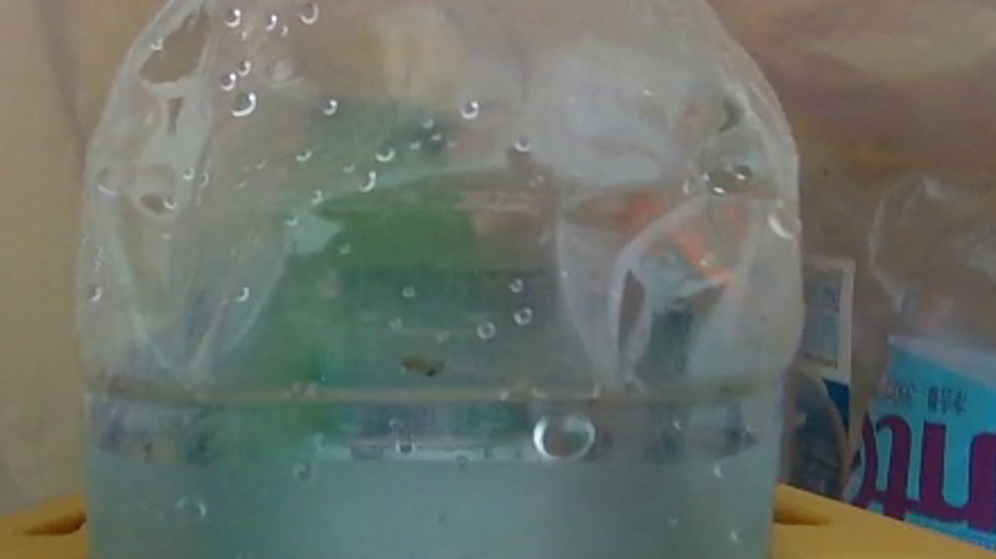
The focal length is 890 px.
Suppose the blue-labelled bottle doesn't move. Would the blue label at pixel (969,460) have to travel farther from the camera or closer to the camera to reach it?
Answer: closer
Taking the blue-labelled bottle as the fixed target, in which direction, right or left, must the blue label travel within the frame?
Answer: left
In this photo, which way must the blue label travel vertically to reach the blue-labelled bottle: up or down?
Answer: up
